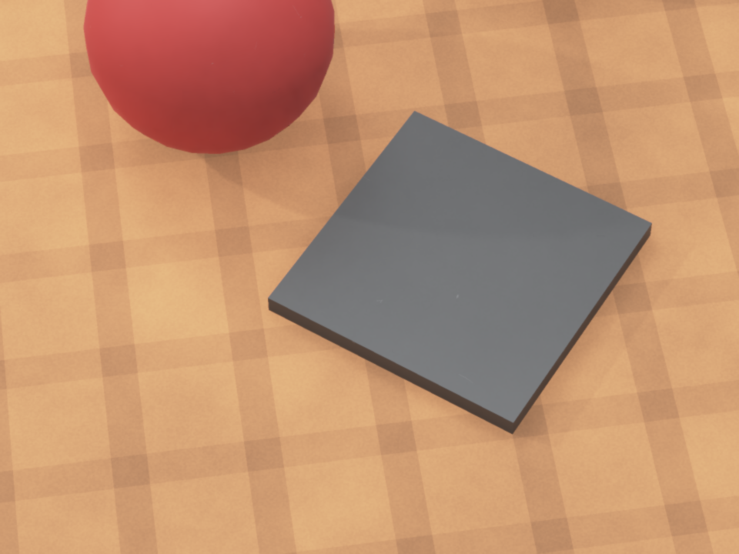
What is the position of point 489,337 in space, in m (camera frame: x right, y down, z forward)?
(0.035, 0.017, 0.771)

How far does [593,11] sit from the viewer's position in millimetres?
852

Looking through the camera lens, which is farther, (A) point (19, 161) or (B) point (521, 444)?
(A) point (19, 161)

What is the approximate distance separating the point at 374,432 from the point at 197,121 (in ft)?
0.345

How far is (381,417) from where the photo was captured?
0.763m

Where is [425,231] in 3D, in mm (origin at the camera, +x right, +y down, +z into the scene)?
(17, -14, 794)

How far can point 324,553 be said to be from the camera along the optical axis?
73.7 cm

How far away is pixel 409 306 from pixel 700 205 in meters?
0.098

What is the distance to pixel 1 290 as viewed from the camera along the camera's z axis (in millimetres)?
789

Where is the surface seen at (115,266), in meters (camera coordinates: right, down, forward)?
(-0.076, -0.003, 0.794)

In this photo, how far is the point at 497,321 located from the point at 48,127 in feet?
0.515

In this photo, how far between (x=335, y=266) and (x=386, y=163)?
0.136 feet

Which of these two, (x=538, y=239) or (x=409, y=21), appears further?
(x=409, y=21)

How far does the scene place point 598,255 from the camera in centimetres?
78.8

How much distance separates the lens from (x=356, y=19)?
850mm

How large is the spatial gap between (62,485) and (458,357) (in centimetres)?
11.8

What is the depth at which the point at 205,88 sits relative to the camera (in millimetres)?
771

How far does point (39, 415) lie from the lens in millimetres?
764

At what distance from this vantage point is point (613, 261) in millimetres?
787

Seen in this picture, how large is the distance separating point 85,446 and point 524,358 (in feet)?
0.419
